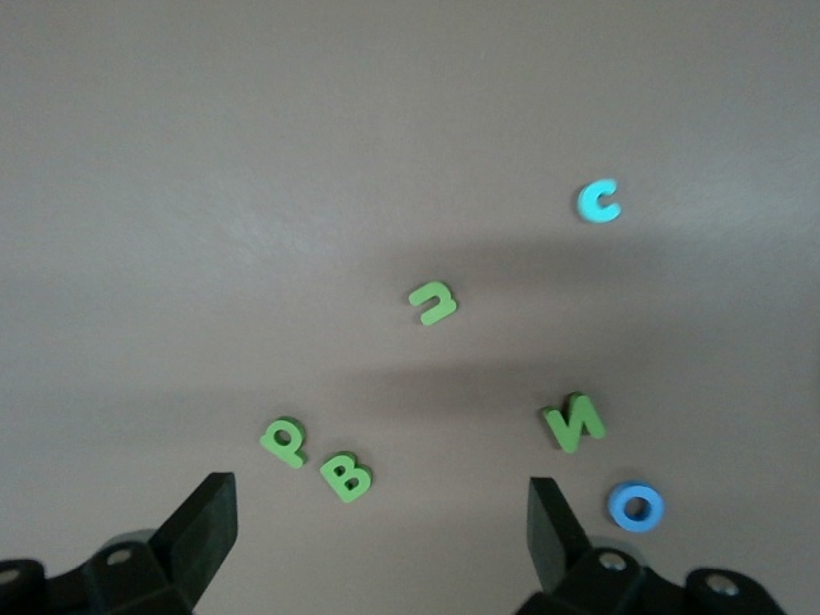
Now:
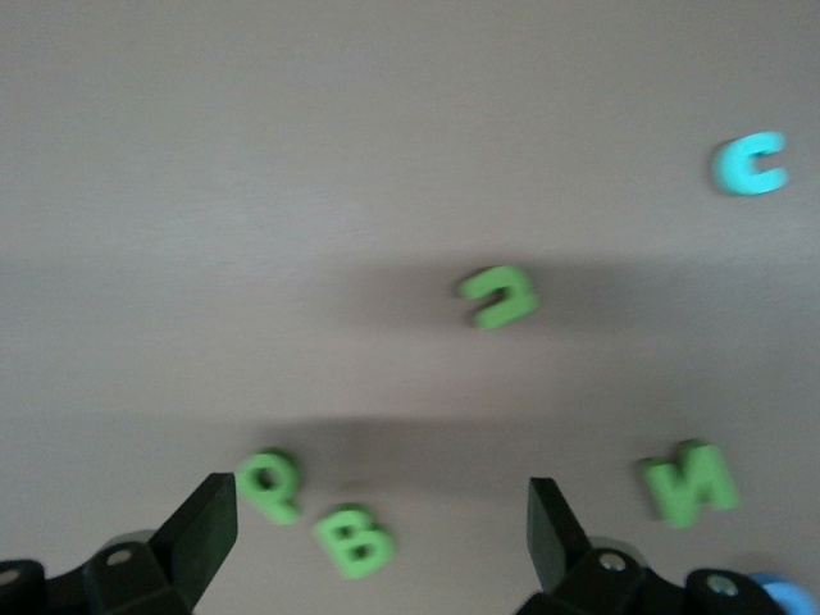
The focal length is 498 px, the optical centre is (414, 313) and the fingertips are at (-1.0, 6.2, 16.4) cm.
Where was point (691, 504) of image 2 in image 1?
[575, 436]
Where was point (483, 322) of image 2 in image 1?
[423, 320]
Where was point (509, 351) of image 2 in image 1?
[442, 337]
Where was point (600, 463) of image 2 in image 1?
[513, 412]
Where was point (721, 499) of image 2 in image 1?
[596, 431]
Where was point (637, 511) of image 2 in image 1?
[541, 445]
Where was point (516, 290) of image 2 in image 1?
[443, 298]
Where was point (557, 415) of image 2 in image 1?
[481, 381]
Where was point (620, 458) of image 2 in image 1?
[527, 408]
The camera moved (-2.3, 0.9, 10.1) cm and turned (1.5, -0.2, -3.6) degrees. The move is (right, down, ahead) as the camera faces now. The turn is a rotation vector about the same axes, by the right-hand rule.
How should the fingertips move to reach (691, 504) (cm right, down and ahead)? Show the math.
In image 1: (575, 436)
Lens distortion: small
Corrected for the turn = (575, 436) rotated by (-1.5, 0.2, 3.6) degrees = (570, 460)
Shift in x = 570 - 691 = -121 px
Pixels from centre = 570 - 414 = 156 px
Depth = (focal length · move right - pixels from centre · move ahead) / shift = (498 · (-2.3) - 156 · 10.1) / (-121) = (-1145.4 - 1575.6) / (-121) = -2721 / (-121) = 22.5 cm
Right of the camera ≈ 12.6 cm
Down from the camera ≈ 8.8 cm
From the fingertips = (right, down, depth) - fingertips = (12.6, 8.8, 22.5) - (-1.0, 6.2, 16.4) = (13.6, 2.6, 6.1) cm
Between the fingers? no
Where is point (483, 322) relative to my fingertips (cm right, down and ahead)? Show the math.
In image 1: (423, 320)
Lens distortion: small
Corrected for the turn = (423, 320) rotated by (-1.5, 0.2, 3.6) degrees = (424, 334)
Shift in x = 424 - 483 = -59 px
Pixels from centre = 424 - 414 = 10 px
Depth = (focal length · move right - pixels from centre · move ahead) / shift = (498 · (-2.3) - 10 · 10.1) / (-59) = (-1145.4 - 101) / (-59) = -1246.4 / (-59) = 21.1 cm
Right of the camera = (x - centre x) · depth / focal length = (483 - 414) · 21.1 / 498 = 2.9 cm
Down from the camera = (y - centre y) · depth / focal length = (322 - 313) · 21.1 / 498 = 0.4 cm
From the fingertips = (right, down, depth) - fingertips = (2.9, 0.4, 21.1) - (-1.0, 6.2, 16.4) = (3.9, -5.8, 4.7) cm
Between the fingers? no
